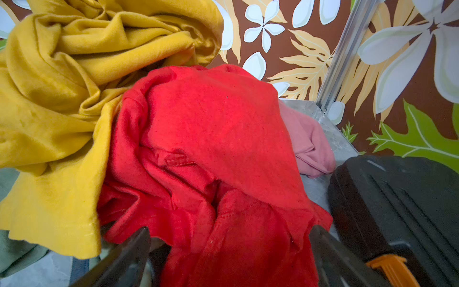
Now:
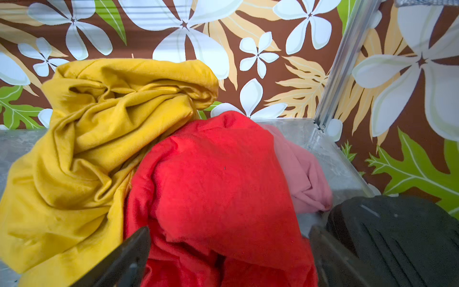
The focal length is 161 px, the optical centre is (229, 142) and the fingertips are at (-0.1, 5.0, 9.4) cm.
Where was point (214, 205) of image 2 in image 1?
[213, 128]
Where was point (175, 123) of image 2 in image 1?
[175, 52]
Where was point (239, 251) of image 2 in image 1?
[239, 180]
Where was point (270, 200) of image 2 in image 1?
[273, 144]
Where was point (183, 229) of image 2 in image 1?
[179, 143]
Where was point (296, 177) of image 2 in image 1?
[298, 138]
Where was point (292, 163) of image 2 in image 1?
[295, 126]
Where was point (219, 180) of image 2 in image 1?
[221, 107]
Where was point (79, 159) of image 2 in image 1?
[63, 53]
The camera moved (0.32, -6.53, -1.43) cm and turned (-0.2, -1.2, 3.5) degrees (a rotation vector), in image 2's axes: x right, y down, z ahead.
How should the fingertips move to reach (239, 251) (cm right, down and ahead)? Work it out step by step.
In image 1: (239, 180)
Lens distortion: small
Without the rotation = (239, 180) rotated by (0.2, 1.2, -3.5) degrees = (245, 179)
Disparity in y = 179 − 251 = -72 px
Pixels from centre = 179 − 142 = 37 px
Depth = (focal length × move down − pixels from centre × move ahead) ÷ disparity = (161 × (-6.53) − 37 × (-1.43)) ÷ (-72) = (-1051.33 − (-52.91)) ÷ (-72) = -998.42 ÷ (-72) = 13.9 cm
Right of the camera ≈ 0.9 cm
Down from the camera ≈ 8.8 cm
From the fingertips = (right, down, depth) − fingertips = (0.9, 8.8, 13.9) − (-0.1, 5.0, 9.4) = (1.0, 3.8, 4.5) cm
Between the fingers? no
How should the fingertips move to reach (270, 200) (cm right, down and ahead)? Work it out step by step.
In image 1: (273, 144)
Lens distortion: small
Without the rotation = (273, 144) rotated by (0.2, 1.2, -3.5) degrees = (277, 141)
Disparity in y = 141 − 200 = -59 px
Pixels from centre = 141 − 142 = -1 px
Depth = (focal length × move down − pixels from centre × move ahead) ÷ disparity = (161 × (-6.53) − (-1) × (-1.43)) ÷ (-59) = (-1051.33 − 1.43) ÷ (-59) = -1052.76 ÷ (-59) = 17.8 cm
Right of the camera ≈ 4.6 cm
Down from the camera ≈ 5.9 cm
From the fingertips = (right, down, depth) − fingertips = (4.6, 5.9, 17.8) − (-0.1, 5.0, 9.4) = (4.7, 0.9, 8.4) cm
Between the fingers? no
